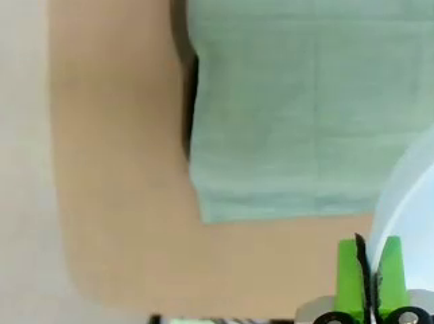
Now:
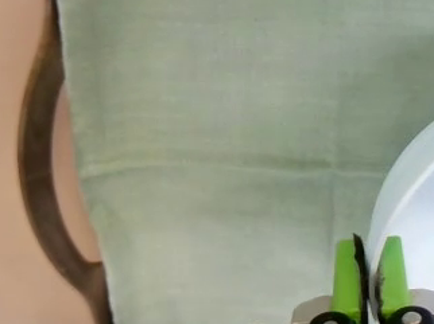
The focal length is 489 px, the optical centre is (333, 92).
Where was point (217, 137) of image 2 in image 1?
out of view
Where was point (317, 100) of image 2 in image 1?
out of view
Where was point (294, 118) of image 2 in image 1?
out of view
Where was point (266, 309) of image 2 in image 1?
[251, 85]
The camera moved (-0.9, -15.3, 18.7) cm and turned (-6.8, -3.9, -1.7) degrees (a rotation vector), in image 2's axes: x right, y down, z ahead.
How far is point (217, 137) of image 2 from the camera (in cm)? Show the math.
In image 1: out of view, so can't triangulate
Depth by eye ≈ 17.5 cm
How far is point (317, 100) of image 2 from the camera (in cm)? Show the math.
In image 1: out of view, so can't triangulate
Depth by eye ≈ 17.8 cm
